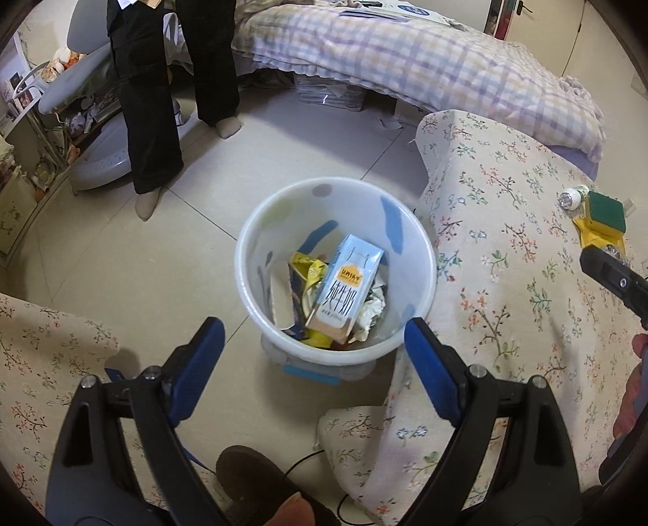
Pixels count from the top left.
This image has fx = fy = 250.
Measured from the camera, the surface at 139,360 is 42.9 cm away.
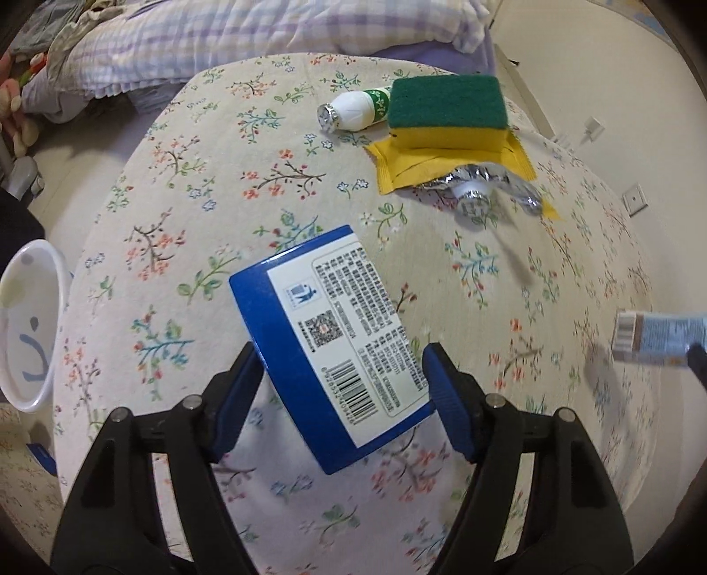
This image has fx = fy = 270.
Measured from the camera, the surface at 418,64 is 24.0 cm away.
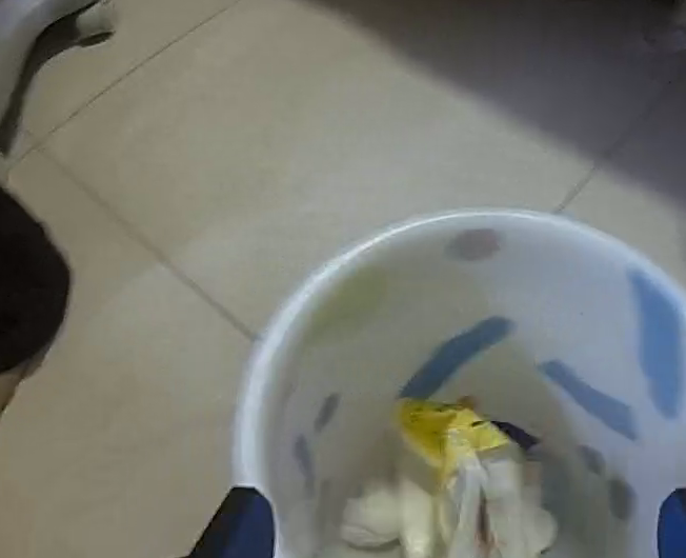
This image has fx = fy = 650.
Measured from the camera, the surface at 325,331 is 24.9 cm away.
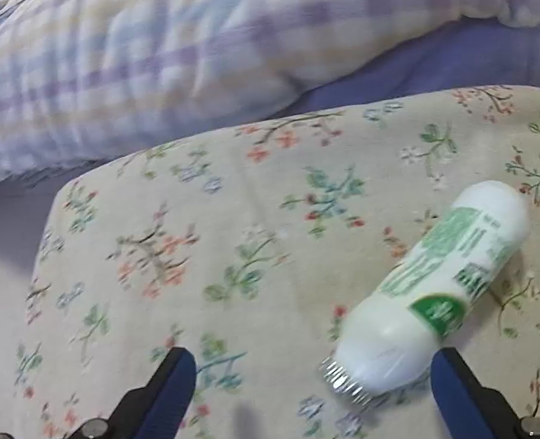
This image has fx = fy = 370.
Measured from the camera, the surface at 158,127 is 30.1 cm away.
